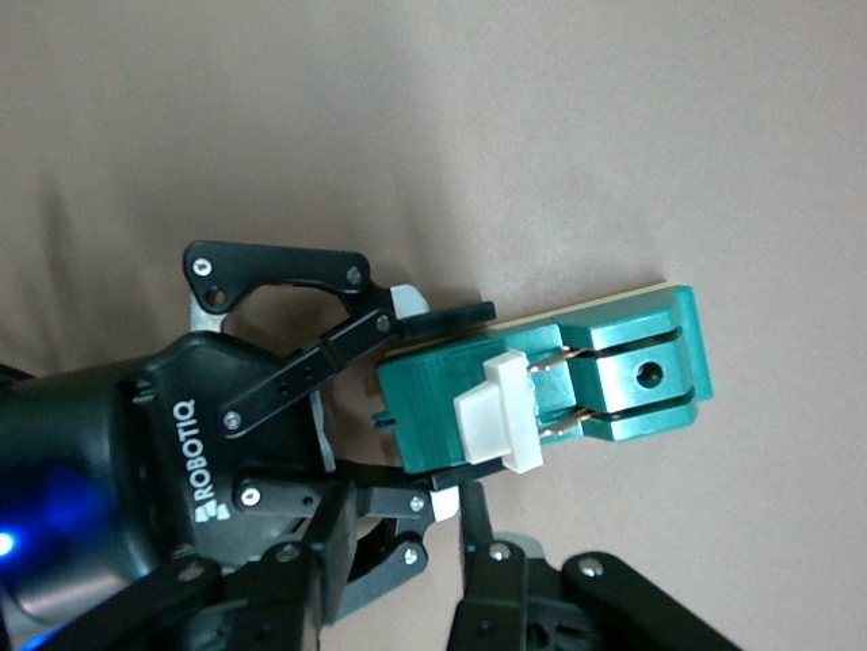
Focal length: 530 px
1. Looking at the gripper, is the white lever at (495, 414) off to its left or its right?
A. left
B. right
B
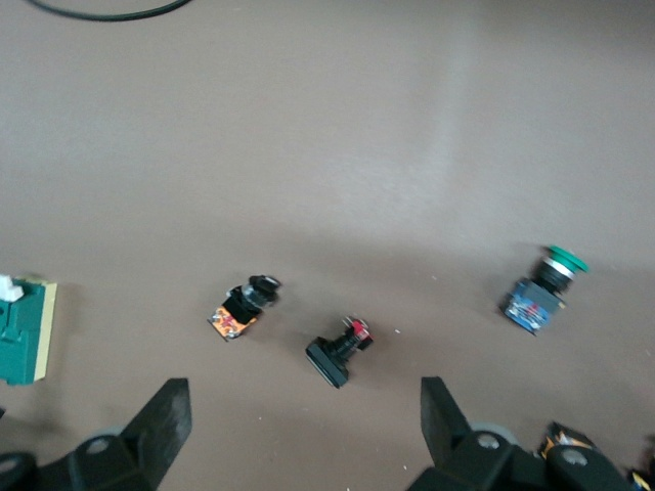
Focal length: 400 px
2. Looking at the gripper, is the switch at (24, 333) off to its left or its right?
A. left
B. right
A
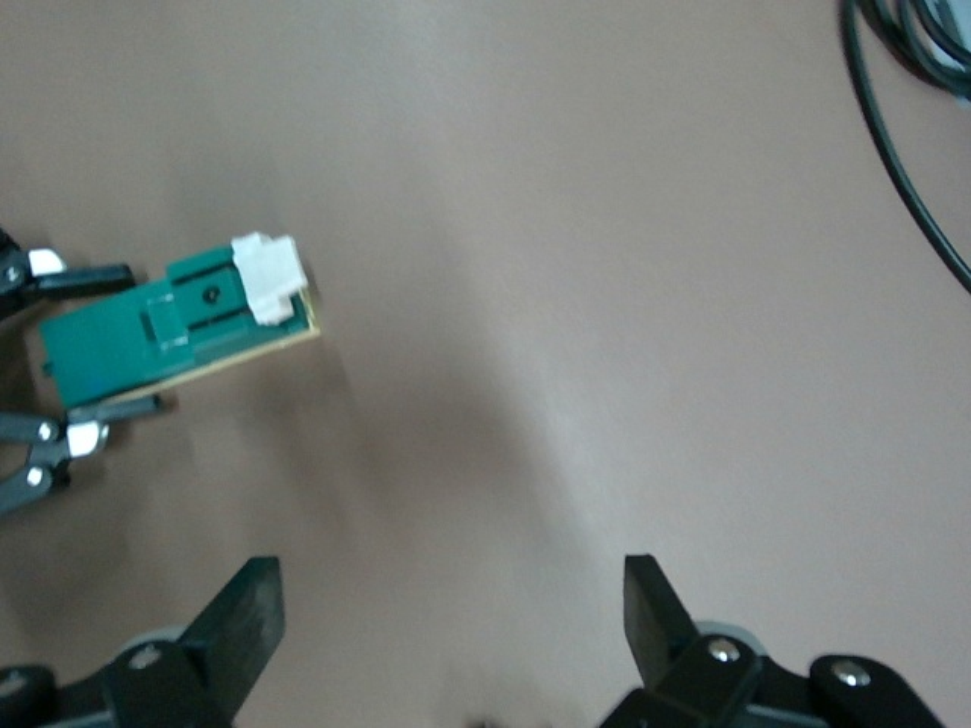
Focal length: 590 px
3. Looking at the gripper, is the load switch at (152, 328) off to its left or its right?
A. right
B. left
B
